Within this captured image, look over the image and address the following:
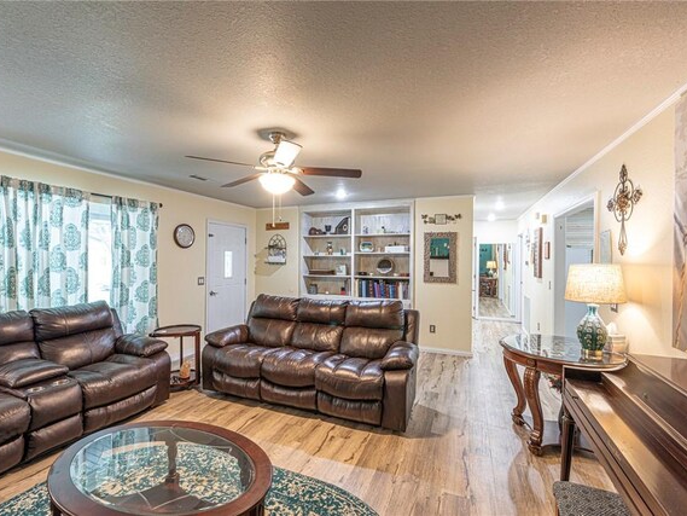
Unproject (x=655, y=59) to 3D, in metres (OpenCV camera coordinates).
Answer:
(1.49, -0.95, 1.68)

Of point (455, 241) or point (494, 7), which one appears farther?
point (455, 241)

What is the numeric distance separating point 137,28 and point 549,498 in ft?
10.9

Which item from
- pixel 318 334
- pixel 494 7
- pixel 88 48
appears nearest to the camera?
pixel 494 7

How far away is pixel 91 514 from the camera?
4.36 ft

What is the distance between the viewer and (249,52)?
1589 mm

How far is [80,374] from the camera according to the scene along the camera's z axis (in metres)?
2.75

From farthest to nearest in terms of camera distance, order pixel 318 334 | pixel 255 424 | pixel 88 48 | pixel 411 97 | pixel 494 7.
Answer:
pixel 318 334 → pixel 255 424 → pixel 411 97 → pixel 88 48 → pixel 494 7

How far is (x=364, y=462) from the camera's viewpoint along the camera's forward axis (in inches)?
96.5

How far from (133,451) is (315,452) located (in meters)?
1.24

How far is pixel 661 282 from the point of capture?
2200 millimetres

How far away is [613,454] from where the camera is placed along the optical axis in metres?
1.40

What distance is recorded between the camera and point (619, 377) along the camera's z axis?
2032 mm

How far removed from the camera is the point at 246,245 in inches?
254

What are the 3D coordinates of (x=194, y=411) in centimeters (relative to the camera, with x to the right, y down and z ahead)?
(-141, 145, 318)

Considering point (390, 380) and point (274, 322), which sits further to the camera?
point (274, 322)

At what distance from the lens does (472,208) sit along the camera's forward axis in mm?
5251

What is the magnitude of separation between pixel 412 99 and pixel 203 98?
1.27m

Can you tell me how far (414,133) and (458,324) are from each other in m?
3.52

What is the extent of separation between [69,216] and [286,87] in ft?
10.3

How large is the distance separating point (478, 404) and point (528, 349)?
105cm

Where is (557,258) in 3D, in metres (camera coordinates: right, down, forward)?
(2.72, 0.00, 4.44)
